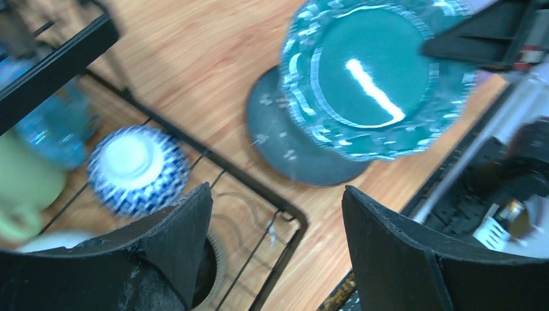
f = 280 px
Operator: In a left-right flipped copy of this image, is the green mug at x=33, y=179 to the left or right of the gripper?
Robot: Right.
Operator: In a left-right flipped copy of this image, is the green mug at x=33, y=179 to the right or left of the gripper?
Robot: Right.
